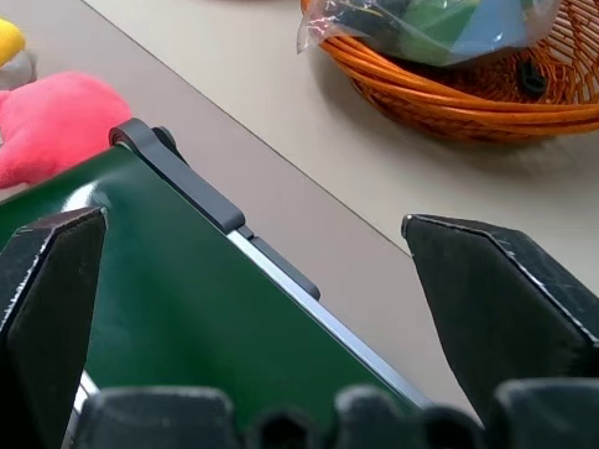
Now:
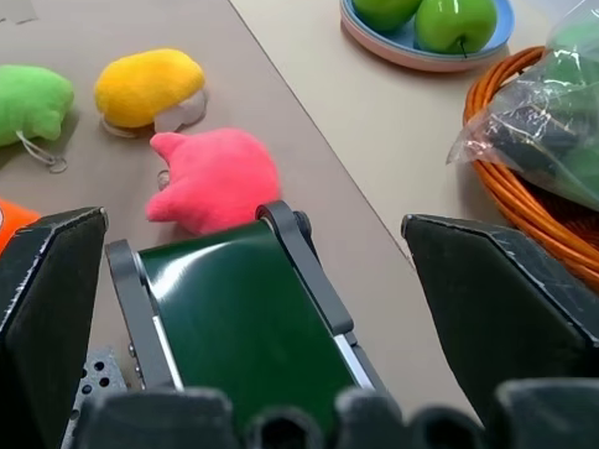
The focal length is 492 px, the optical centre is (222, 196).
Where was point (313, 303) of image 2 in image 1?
[197, 211]
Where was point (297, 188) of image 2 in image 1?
[156, 123]
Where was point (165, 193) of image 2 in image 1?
[0, 154]
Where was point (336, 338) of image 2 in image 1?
[229, 235]
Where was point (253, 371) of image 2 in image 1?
[146, 300]
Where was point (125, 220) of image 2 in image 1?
out of view
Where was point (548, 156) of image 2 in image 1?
[388, 14]
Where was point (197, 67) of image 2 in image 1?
[11, 26]
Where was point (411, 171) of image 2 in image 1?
[268, 80]
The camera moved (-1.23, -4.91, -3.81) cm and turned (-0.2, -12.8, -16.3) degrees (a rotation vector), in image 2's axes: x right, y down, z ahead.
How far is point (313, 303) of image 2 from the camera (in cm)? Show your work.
Match in image 1: (197, 211)
Lens distortion: small
With the camera's turn undone = (197, 211) rotated by (0.2, 12.8, 16.3) degrees = (303, 217)
Parallax in y = 217 − 303 = -86 px
Pixels from centre = 217 − 196 = 21 px
Depth = (focal length × move down − pixels from centre × move ahead) / parallax = (492 × (-4.91) − 21 × (-3.81)) / (-86) = (-2415.72 − (-80.01)) / (-86) = -2335.71 / (-86) = 27.2 cm
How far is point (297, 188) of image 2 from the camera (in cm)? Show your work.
Match in image 1: (156, 123)
Lens distortion: small
With the camera's turn undone = (156, 123) rotated by (0.2, 12.8, 16.3) degrees = (288, 121)
Parallax in y = 121 − 188 = -67 px
Pixels from centre = 121 − 196 = -75 px
Depth = (focal length × move down − pixels from centre × move ahead) / parallax = (492 × (-4.91) − (-75) × (-3.81)) / (-67) = (-2415.72 − 285.75) / (-67) = -2701.47 / (-67) = 40.3 cm
